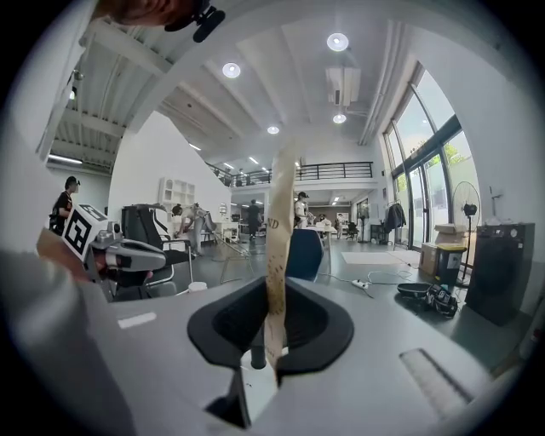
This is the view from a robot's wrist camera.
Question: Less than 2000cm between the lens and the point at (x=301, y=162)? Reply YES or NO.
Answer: YES

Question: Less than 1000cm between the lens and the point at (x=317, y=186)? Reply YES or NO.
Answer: YES

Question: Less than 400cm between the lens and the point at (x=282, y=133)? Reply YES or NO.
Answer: NO

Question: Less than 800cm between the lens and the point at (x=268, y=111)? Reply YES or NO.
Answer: YES

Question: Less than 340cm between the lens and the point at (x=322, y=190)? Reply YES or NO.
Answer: NO

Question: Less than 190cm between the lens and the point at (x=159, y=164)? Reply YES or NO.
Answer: NO

